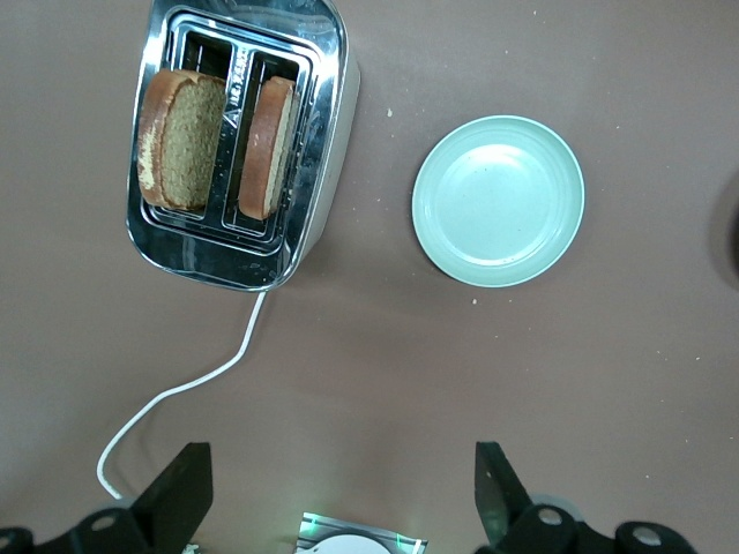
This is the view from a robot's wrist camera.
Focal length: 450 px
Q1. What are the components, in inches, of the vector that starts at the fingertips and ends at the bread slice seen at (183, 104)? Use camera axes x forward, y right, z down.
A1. (6.2, -5.0, -7.5)

